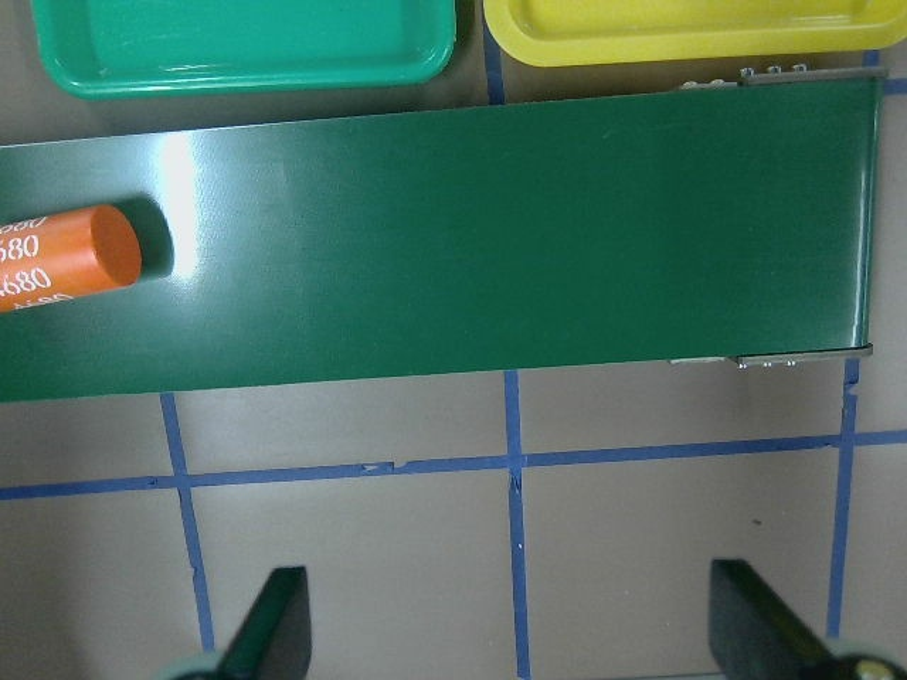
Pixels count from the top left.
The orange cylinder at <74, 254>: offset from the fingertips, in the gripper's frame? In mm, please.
216 mm to the left, 86 mm up, 198 mm forward.
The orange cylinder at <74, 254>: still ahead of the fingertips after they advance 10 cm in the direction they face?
Yes.
